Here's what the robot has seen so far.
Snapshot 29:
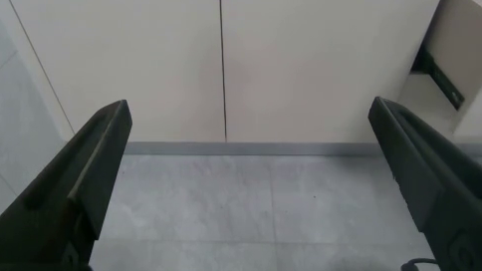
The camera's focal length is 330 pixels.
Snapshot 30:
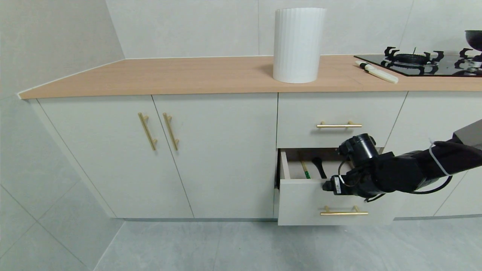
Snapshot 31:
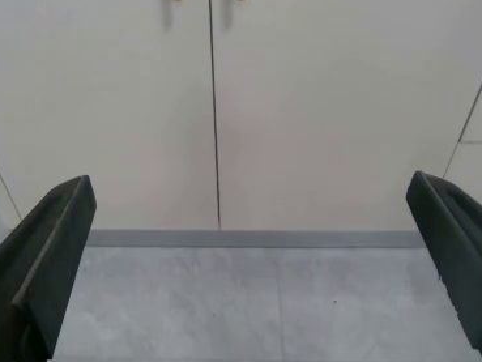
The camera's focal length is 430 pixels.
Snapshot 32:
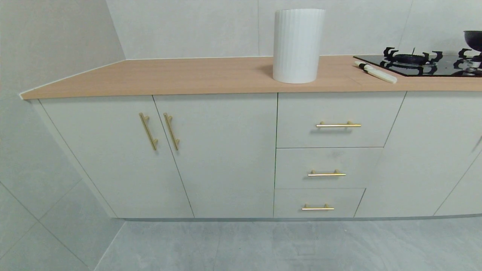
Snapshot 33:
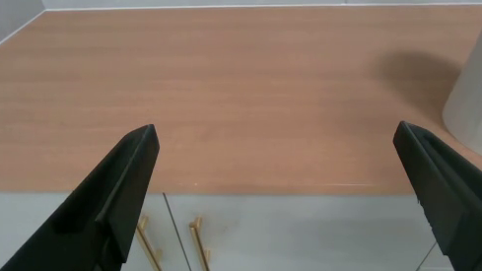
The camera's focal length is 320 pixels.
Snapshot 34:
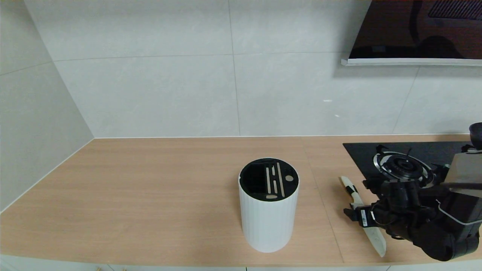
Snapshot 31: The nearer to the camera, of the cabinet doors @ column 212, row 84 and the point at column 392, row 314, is the cabinet doors @ column 212, row 84.
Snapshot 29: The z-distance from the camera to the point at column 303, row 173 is 97.4 centimeters.
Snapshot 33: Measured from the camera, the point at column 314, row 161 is 41.5 centimeters away.
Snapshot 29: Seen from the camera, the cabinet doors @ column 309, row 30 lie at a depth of 65.5 centimeters.
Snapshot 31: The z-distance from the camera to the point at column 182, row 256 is 97.9 centimeters.
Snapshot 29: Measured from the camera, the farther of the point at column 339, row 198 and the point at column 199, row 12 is the point at column 339, row 198.
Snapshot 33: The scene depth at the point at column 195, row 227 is 44.7 centimeters.
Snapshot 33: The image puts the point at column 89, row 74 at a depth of 60.4 centimeters.
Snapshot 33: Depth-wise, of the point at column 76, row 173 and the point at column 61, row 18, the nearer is the point at column 76, row 173.
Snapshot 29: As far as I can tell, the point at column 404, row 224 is 87.2 centimeters from the camera.
